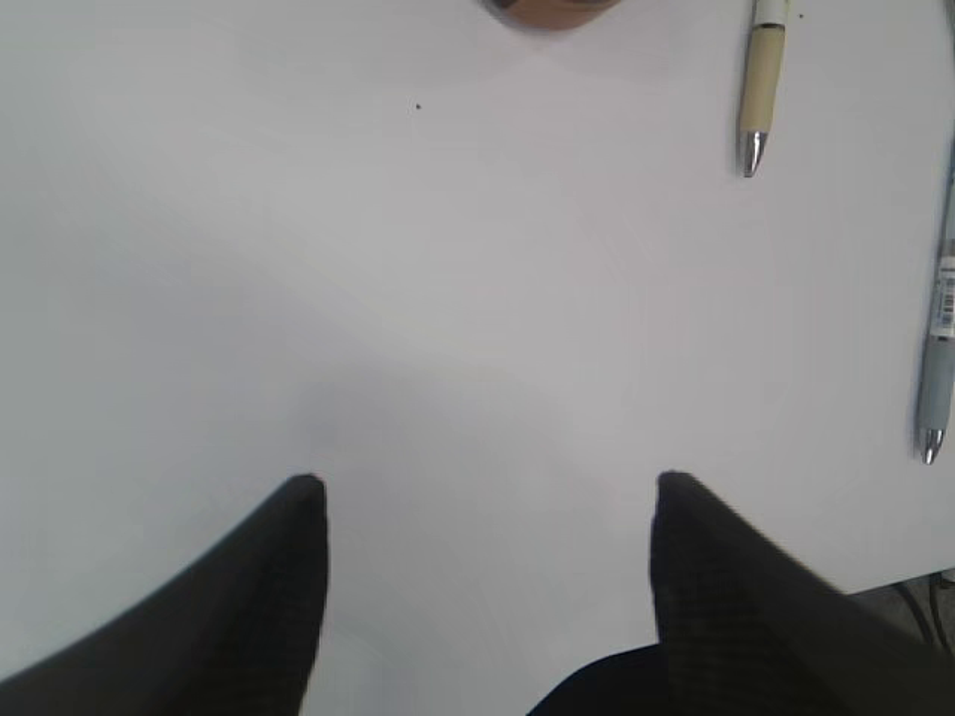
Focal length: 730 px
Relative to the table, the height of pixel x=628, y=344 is 0 mm.
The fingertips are 137 mm off the table.
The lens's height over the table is 248 mm.
